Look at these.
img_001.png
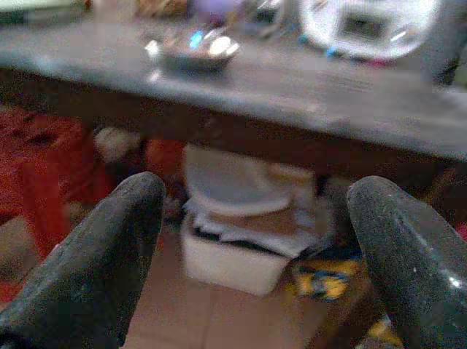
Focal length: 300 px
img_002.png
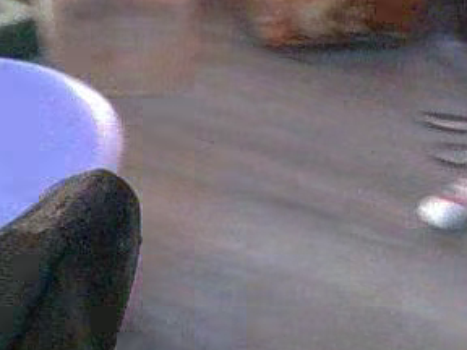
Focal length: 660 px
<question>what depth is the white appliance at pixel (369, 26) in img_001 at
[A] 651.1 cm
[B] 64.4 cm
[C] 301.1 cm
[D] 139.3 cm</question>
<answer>[B] 64.4 cm</answer>
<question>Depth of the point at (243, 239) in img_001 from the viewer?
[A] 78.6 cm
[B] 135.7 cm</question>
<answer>[A] 78.6 cm</answer>
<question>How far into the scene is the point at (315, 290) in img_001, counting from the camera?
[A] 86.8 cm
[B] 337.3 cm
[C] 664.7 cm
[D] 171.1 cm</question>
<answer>[A] 86.8 cm</answer>
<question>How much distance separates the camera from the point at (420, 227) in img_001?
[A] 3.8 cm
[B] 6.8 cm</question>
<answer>[B] 6.8 cm</answer>
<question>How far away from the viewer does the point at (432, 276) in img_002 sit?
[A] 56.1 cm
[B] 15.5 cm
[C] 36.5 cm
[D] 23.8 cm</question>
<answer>[D] 23.8 cm</answer>
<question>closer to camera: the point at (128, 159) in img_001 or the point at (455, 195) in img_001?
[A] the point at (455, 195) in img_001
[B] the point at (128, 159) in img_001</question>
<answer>[A] the point at (455, 195) in img_001</answer>
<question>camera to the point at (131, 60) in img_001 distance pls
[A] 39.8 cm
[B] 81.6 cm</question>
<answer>[A] 39.8 cm</answer>
